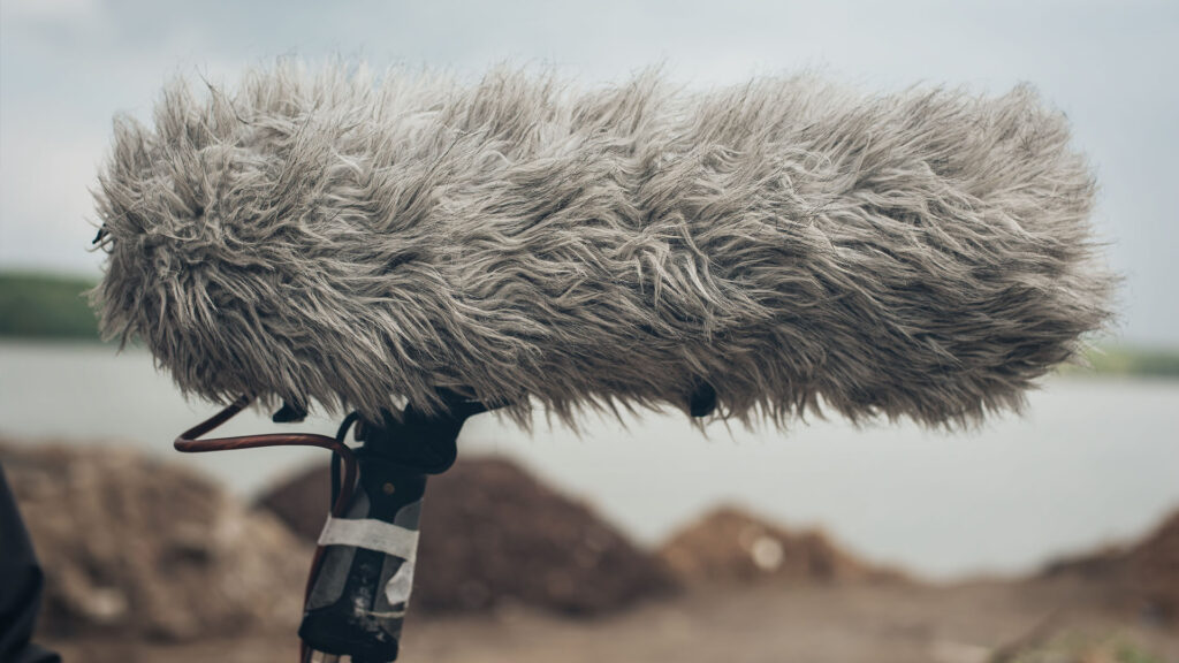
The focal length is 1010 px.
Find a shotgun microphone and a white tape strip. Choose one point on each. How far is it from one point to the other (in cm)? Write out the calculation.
Shotgun microphone: pixel (596, 242), depth ≈ 41.3 cm
White tape strip: pixel (371, 535), depth ≈ 44.7 cm
Offset in the image plane ≈ 16.2 cm
Depth offset = 44.7 − 41.3 = 3.4 cm
Distance = √(offset in the image plane² + depth offset²) = √(16.2² + 3.4²) = 16.6 cm
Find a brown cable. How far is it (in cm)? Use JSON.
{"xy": [276, 440], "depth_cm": 44.6}
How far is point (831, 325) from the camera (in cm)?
42.4
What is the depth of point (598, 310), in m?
0.41
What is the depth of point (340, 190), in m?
0.41
